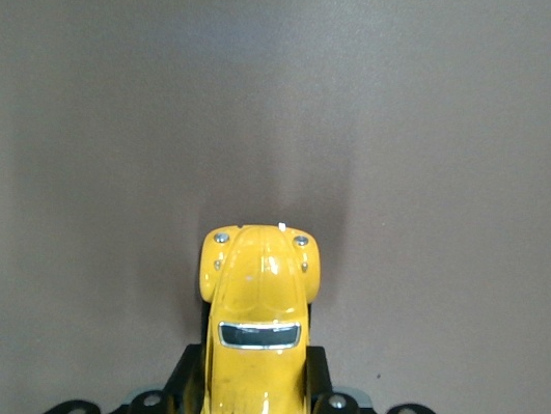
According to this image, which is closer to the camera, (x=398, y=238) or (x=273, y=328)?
(x=273, y=328)

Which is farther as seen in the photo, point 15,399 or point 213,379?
point 15,399

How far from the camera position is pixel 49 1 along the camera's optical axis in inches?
6.43

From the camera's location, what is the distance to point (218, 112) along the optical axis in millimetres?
168

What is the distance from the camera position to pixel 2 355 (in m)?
0.17

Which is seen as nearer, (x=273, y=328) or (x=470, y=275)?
(x=273, y=328)

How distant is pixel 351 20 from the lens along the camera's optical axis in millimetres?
169

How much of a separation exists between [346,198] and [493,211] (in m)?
0.07

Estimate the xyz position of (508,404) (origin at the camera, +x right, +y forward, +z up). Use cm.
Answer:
(11.0, 18.1, -9.3)

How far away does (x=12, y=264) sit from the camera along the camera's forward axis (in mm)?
166

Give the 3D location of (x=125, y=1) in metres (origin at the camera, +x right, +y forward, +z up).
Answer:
(-0.060, 0.165, 0.083)

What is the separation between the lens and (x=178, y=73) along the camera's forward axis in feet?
0.55

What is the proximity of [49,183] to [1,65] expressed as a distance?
49 millimetres

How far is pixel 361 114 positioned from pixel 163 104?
8.3cm

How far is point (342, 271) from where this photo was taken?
0.570 ft

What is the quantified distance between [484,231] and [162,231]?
141mm

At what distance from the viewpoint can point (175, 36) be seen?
0.17 meters

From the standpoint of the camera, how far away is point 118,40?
0.542ft

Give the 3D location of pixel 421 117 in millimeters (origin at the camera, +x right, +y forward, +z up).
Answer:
(63, 173, 38)

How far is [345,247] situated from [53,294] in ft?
0.41

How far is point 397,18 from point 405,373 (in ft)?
0.51
